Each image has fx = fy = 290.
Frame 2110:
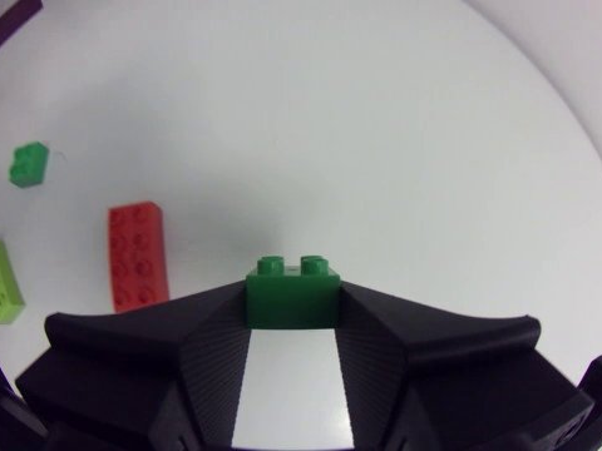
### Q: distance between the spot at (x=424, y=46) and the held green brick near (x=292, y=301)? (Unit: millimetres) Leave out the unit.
288

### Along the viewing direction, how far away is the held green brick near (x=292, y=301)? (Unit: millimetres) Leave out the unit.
93

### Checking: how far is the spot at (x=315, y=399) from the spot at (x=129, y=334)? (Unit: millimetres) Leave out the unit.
148

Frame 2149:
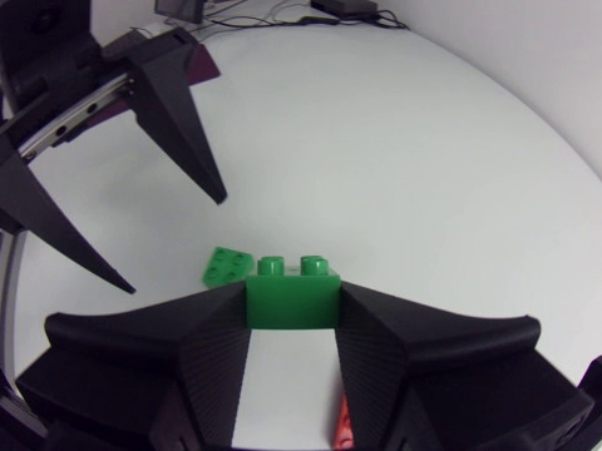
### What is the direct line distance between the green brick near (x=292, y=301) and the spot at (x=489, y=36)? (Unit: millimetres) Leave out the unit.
665

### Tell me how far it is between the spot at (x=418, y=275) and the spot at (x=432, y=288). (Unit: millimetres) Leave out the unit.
17

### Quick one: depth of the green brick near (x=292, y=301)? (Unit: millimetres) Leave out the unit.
92

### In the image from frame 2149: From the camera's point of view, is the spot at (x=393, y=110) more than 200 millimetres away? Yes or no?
yes

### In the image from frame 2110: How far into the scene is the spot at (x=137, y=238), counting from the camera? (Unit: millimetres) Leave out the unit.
142

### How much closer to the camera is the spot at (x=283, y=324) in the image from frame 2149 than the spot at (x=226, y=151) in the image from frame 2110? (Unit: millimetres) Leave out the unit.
90

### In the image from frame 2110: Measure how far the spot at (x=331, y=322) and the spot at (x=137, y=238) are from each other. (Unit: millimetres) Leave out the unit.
116

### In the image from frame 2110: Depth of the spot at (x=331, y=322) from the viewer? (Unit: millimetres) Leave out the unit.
94

